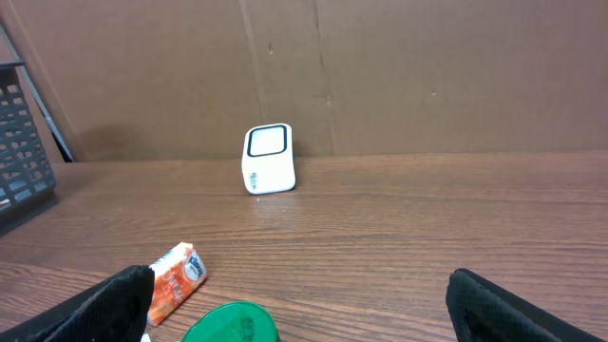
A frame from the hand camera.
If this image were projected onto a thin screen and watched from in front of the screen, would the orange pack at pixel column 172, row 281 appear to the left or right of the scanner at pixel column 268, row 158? Left.
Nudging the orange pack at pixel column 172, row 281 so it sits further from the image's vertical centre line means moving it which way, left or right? Left.
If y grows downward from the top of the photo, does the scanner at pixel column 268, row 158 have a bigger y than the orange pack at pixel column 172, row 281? No.
